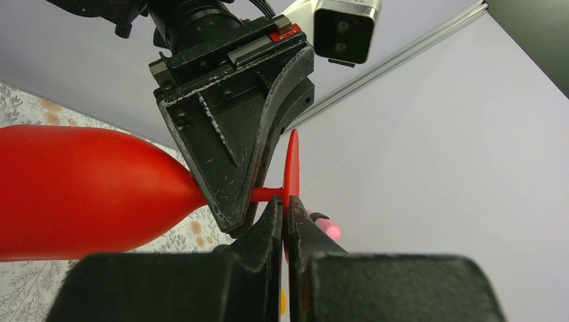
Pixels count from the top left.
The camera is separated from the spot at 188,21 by 20 cm.
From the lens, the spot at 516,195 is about 66 cm away.
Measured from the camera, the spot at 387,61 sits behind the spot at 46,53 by 32 cm.
